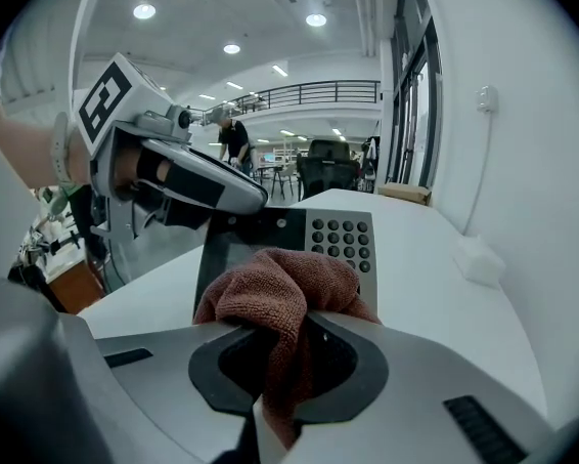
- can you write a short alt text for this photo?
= a gripper's view of a bunched-up cloth at a white table in a bright, open workspace.
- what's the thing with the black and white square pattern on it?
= a hand-held gripper
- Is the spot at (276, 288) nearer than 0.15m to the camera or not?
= Yep.
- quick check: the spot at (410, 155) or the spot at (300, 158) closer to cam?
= spot at (300, 158)
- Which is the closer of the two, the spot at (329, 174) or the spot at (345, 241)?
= spot at (345, 241)
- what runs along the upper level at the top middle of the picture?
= a black railing
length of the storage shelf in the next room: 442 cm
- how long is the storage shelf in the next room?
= the storage shelf in the next room is 442 cm long.
